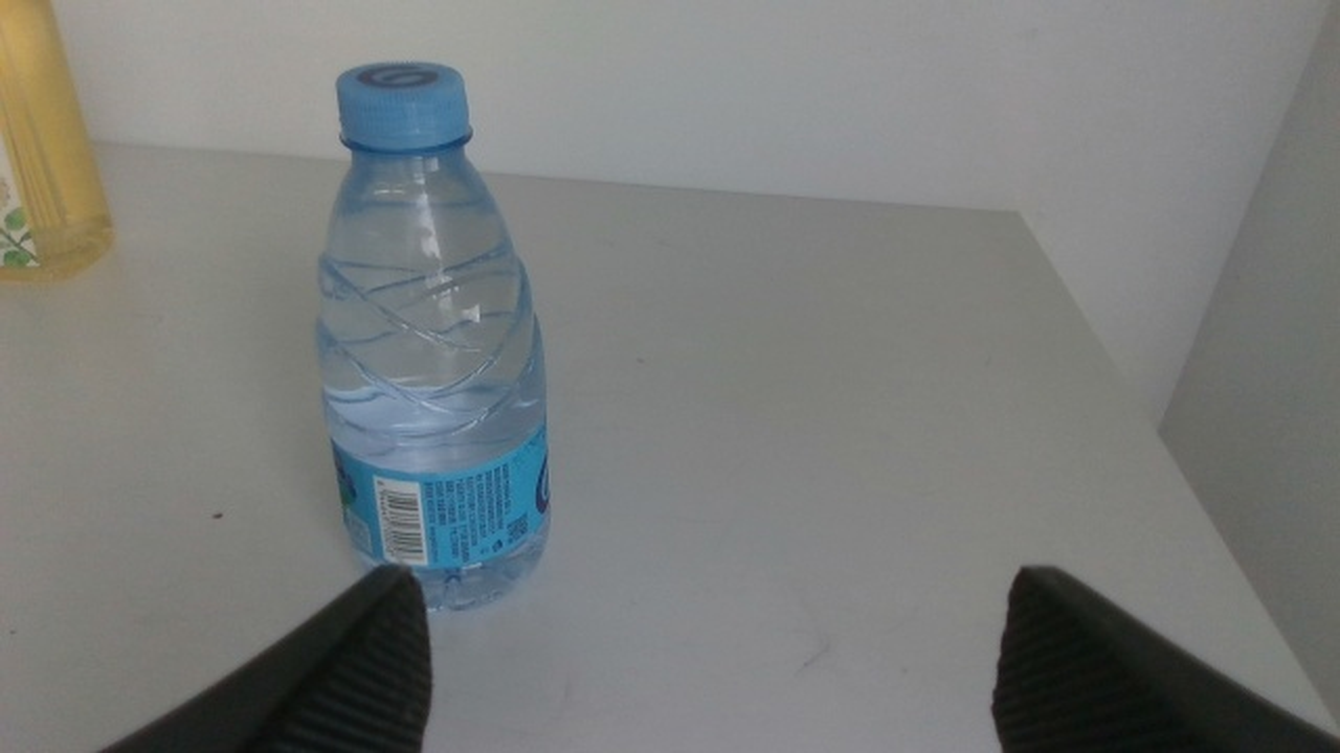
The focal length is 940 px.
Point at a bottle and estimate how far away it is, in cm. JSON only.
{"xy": [430, 348], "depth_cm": 25.3}
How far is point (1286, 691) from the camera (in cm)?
28.9
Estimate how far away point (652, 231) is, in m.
0.565
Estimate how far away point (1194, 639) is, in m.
0.306
